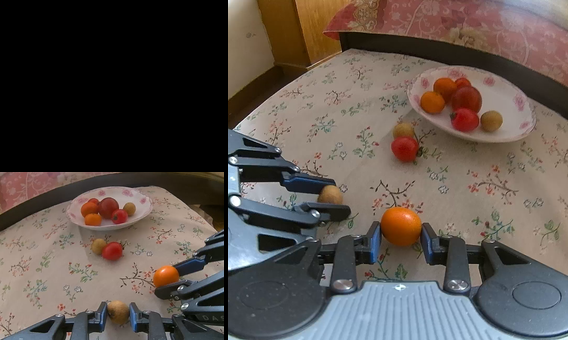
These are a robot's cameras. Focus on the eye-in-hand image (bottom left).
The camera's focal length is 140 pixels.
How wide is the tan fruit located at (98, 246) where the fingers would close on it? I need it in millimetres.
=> 20 millimetres.
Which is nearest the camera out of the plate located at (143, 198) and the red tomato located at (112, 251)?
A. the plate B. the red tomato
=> B
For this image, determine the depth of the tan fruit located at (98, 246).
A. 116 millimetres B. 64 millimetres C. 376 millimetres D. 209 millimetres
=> D
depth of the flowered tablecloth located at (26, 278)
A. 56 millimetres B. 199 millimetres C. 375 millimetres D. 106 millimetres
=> B
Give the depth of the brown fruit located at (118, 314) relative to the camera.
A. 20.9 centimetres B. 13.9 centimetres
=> B
